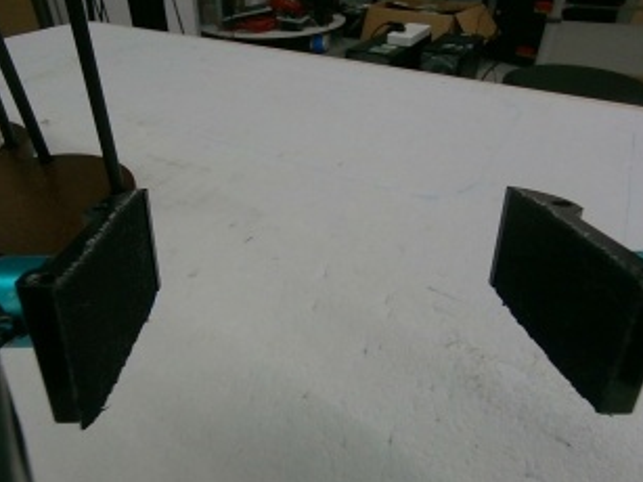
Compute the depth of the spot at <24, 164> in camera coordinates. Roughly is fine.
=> 24 centimetres
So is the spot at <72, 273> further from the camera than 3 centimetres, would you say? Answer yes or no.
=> yes
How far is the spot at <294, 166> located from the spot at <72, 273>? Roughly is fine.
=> 21 centimetres
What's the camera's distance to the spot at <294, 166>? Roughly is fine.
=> 27 centimetres
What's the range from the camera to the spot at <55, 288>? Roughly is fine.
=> 6 centimetres
